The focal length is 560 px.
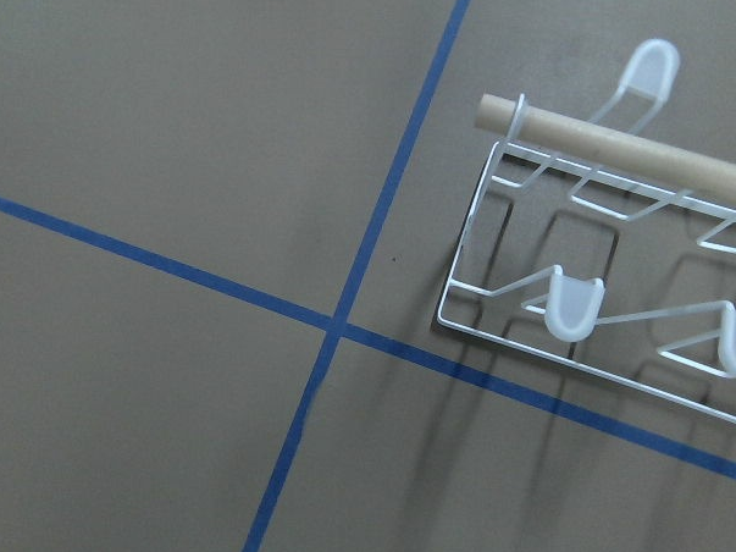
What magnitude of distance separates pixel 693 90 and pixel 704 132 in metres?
0.032

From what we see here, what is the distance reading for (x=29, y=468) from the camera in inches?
14.85

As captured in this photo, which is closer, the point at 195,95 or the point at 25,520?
the point at 25,520

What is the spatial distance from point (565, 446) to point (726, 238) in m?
0.175

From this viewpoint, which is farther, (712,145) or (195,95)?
(195,95)

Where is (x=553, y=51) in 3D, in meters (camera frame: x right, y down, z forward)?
(0.135, -0.163, 0.411)

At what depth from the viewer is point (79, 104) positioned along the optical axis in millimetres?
430

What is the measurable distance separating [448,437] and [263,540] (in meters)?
0.134

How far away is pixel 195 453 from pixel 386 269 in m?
0.175

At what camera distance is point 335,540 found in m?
0.355

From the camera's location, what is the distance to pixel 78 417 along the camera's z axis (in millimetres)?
382

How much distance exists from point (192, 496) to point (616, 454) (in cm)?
27.1

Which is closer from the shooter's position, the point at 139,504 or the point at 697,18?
the point at 139,504

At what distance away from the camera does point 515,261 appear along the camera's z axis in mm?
381

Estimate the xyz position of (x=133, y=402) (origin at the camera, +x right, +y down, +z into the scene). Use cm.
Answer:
(-15.8, 8.5, 38.1)

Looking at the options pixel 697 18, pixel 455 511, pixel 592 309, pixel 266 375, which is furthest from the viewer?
pixel 697 18

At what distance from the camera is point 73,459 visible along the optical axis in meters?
0.376

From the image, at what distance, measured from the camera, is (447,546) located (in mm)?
349

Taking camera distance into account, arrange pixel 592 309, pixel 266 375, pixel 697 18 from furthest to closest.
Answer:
pixel 697 18
pixel 266 375
pixel 592 309

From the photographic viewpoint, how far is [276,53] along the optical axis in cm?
42.7

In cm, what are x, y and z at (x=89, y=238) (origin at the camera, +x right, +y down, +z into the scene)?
(-20.2, -2.7, 40.8)

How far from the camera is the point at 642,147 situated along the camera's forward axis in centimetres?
21.2

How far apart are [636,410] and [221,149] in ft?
1.098
